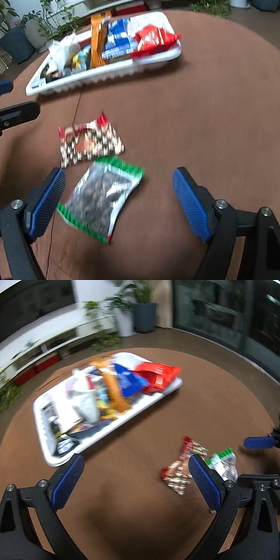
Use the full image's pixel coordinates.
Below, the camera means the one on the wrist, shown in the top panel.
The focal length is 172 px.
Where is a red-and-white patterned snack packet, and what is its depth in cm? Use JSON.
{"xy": [90, 144], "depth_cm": 17.1}
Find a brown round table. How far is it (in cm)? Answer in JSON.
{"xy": [244, 111], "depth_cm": 13.9}
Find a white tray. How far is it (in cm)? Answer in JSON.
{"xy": [106, 72], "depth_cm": 22.6}
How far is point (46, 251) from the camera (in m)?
0.120
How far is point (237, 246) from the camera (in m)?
0.077
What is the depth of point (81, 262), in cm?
10.7
